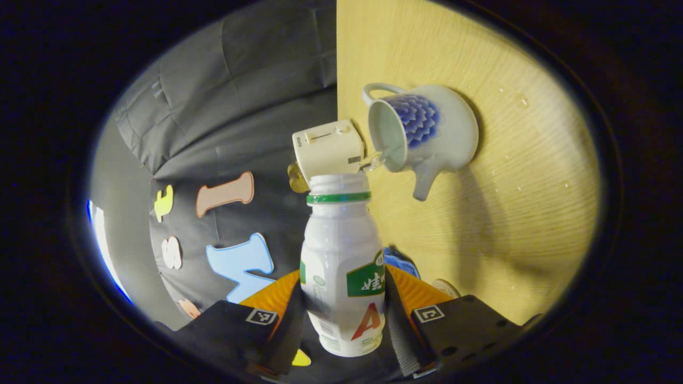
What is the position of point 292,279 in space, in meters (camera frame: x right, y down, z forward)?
(-0.038, 0.069, 0.107)

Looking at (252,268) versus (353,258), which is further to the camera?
(252,268)

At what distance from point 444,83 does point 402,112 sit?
0.085 m

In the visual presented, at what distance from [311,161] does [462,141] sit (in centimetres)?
32.8

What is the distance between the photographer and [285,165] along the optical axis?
630mm

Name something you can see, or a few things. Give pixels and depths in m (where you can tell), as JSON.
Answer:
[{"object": "round disc", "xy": [445, 288], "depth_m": 0.197}, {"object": "white water bottle", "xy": [344, 256]}]

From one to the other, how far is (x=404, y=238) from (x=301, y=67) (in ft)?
2.504

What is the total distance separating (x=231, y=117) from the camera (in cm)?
58.6

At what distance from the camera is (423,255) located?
0.930 ft

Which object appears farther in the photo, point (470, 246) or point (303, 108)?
point (303, 108)

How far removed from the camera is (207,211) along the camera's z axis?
1.783 feet

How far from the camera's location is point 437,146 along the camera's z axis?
0.319 ft

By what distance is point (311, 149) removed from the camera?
0.373 meters

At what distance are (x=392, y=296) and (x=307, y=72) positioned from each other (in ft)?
2.584

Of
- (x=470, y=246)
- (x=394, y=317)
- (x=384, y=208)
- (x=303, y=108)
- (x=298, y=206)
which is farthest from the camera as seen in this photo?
(x=303, y=108)

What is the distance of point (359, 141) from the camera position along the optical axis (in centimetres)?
38.8

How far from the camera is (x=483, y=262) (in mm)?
128

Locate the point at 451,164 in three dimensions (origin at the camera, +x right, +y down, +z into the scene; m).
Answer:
(0.078, -0.026, 0.108)
